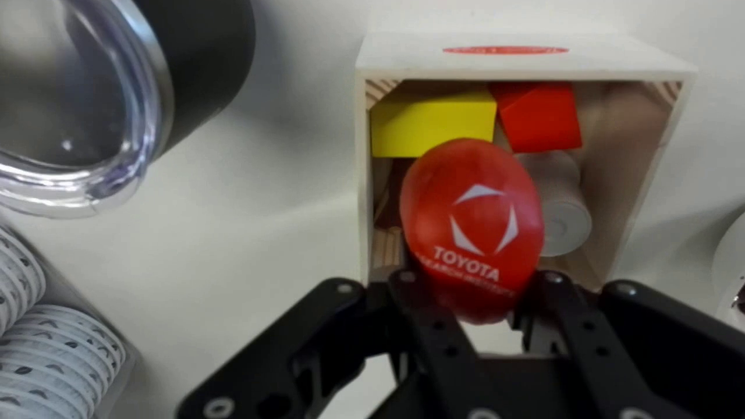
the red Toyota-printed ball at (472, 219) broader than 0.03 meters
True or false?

True.

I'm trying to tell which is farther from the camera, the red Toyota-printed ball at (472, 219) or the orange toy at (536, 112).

The orange toy.

